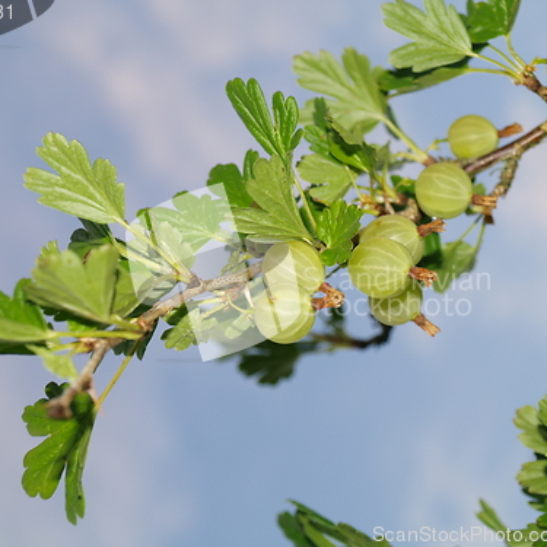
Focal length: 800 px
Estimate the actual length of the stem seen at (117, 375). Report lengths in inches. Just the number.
0.7
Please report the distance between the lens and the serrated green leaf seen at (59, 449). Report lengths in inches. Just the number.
7.0
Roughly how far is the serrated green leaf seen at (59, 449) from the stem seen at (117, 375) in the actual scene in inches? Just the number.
1.0
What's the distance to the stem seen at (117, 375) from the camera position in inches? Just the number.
6.5
